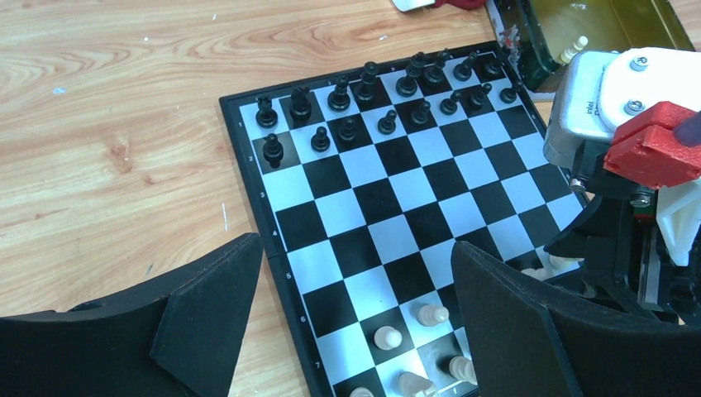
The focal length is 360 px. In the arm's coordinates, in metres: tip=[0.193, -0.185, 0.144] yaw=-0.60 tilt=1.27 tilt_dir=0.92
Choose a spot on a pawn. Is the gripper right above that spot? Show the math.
Pawn: pixel (385, 124)
Going straight down, the gripper lands at: (330, 288)
Offset right in the image ≈ 0.039 m
Offset up in the image ≈ 0.136 m
Image right, in the arm's axes = (cos(yaw), sin(yaw)) = (cos(-0.60), sin(-0.60)) = (0.825, -0.565)
Image up, in the arm's axes = (-sin(yaw), cos(yaw)) = (0.565, 0.825)
Move = offset right × image right + offset up × image up = 0.039 × (0.825, -0.565) + 0.136 × (0.565, 0.825) = (0.109, 0.090) m
Goal = tip + move = (0.193, -0.185) + (0.109, 0.090) = (0.302, -0.095) m
Distance to move = √(0.109² + 0.090²) = 0.141 m
Lined up (within 0.02 m)? 0.141 ≥ 0.02, so no
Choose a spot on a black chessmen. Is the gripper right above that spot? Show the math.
Black chessmen: pixel (339, 99)
Going straight down, the gripper lands at: (330, 288)
Offset right in the image ≈ -0.002 m
Offset up in the image ≈ 0.153 m
Image right, in the arm's axes = (cos(yaw), sin(yaw)) = (cos(-0.60), sin(-0.60)) = (0.825, -0.565)
Image up, in the arm's axes = (-sin(yaw), cos(yaw)) = (0.565, 0.825)
Move = offset right × image right + offset up × image up = -0.002 × (0.825, -0.565) + 0.153 × (0.565, 0.825) = (0.085, 0.127) m
Goal = tip + move = (0.193, -0.185) + (0.085, 0.127) = (0.278, -0.058) m
Distance to move = √(0.085² + 0.127²) = 0.153 m
Lined up (within 0.02 m)? 0.153 ≥ 0.02, so no
